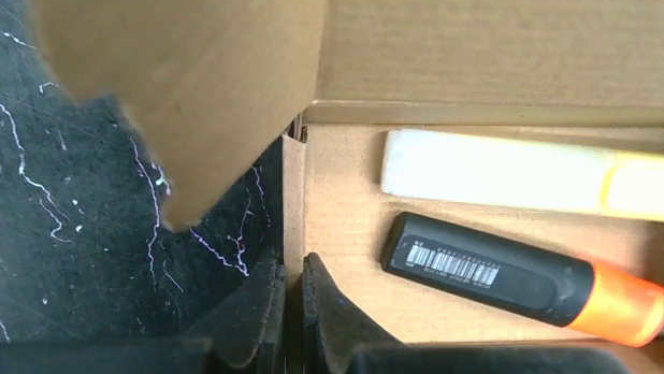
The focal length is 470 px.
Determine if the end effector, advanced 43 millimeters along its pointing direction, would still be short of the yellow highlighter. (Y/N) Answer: N
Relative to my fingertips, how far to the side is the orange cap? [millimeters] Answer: From here, 116 millimeters right.
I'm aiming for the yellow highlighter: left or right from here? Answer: Going by the photo, right.
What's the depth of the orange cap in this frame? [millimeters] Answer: Its depth is about 163 millimeters.
